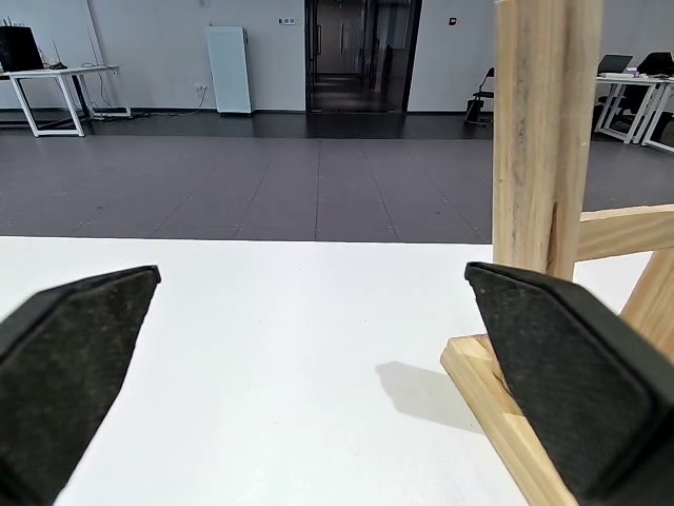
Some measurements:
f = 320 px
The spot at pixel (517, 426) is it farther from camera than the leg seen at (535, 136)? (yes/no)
yes
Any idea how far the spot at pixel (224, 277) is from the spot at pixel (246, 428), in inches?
8 in
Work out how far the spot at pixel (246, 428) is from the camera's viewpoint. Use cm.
22 cm
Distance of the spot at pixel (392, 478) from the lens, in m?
0.19 m
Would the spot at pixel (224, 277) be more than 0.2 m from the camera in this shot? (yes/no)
yes
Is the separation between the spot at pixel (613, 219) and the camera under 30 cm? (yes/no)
yes
